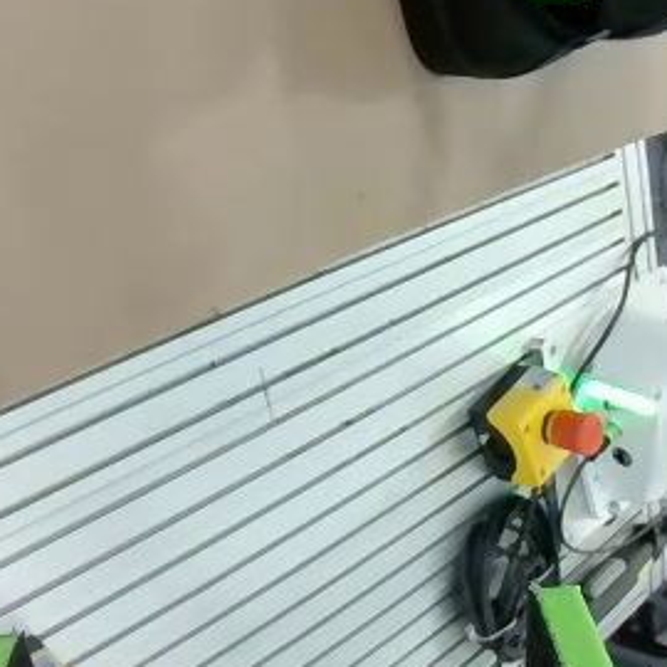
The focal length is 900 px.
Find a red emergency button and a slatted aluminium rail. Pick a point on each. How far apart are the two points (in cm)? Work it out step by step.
Red emergency button: at (576, 433), depth ≈ 71.7 cm
Slatted aluminium rail: at (221, 520), depth ≈ 63.2 cm
Difference in the image plane ≈ 29.3 cm
Depth difference = 71.7 − 63.2 = 8.5 cm
Straight-line distance = √(difference in the image plane² + depth difference²) = √(29.3² + 8.5²) = 30.5 cm
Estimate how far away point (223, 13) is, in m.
0.403
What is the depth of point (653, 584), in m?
1.008
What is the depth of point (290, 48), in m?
0.430
